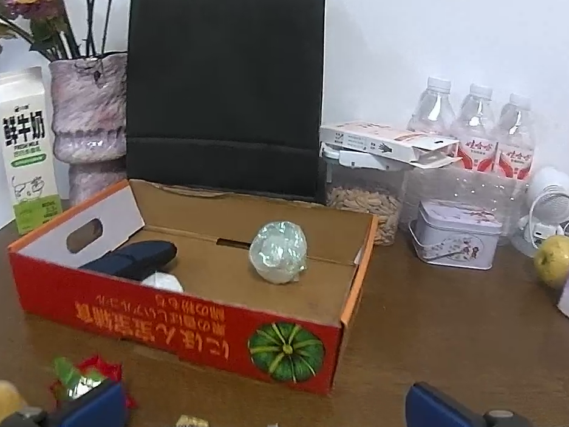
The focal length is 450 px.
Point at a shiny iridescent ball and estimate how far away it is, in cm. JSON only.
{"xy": [280, 252], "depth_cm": 46.2}
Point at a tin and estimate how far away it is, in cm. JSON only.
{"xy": [458, 225], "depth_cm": 52.5}
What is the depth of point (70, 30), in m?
0.476
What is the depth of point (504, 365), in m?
0.382
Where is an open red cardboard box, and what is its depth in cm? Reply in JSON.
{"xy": [169, 322], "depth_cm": 35.9}
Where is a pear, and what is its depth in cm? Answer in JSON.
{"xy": [558, 258], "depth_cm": 47.7}
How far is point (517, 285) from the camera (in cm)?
51.5
